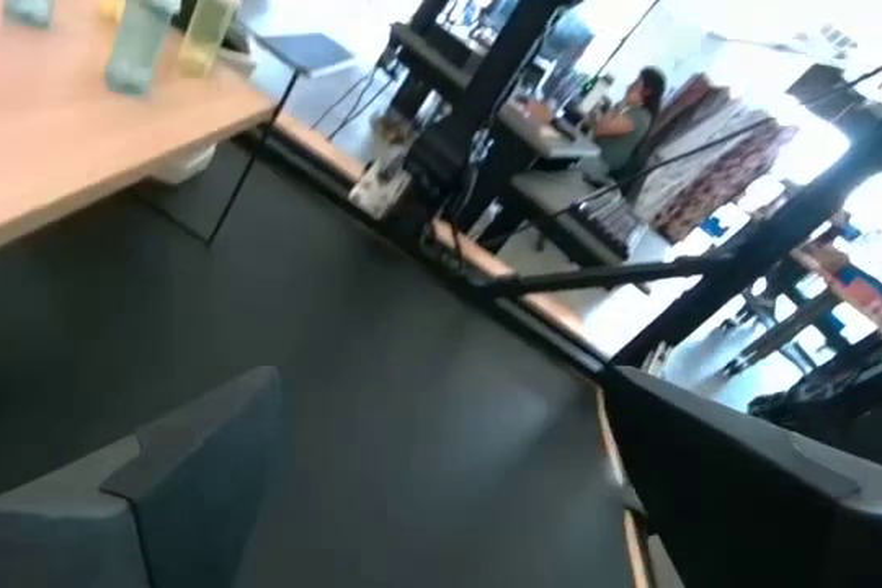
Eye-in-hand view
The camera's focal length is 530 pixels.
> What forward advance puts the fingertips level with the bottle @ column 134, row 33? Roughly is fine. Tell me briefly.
Approx. 221 mm.
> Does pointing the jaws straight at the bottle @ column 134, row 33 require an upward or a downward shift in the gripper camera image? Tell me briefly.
It has to go up to point at the bottle @ column 134, row 33.
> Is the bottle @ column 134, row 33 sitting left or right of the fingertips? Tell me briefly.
For the bottle @ column 134, row 33, it's left.
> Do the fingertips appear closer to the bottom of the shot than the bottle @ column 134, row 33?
Yes.
